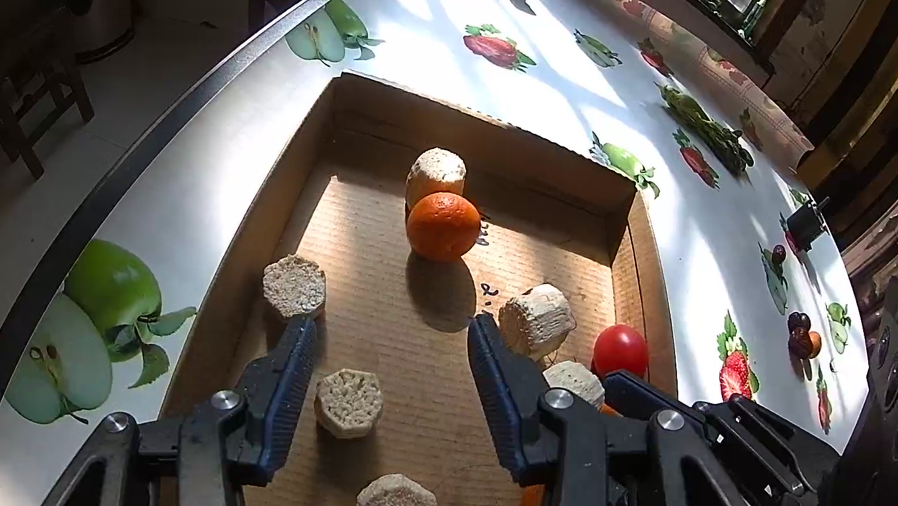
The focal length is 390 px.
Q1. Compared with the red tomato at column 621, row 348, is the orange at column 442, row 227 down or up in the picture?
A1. up

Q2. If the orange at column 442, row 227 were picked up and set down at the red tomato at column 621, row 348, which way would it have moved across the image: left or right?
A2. right

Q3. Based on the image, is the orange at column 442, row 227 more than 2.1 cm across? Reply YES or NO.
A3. YES

